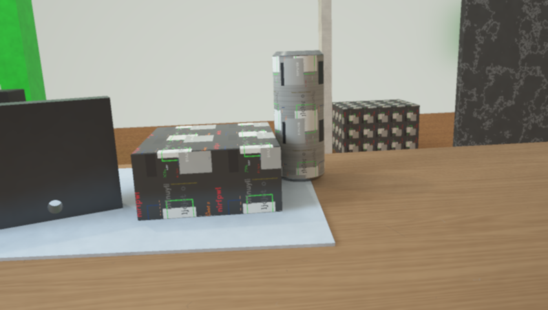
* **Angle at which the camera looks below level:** 13°
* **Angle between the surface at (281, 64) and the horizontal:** 90°
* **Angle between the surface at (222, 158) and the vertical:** 0°
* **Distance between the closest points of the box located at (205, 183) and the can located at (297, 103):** 0.5cm
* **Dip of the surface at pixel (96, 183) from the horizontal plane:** 90°
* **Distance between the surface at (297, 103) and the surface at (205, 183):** 13.3cm
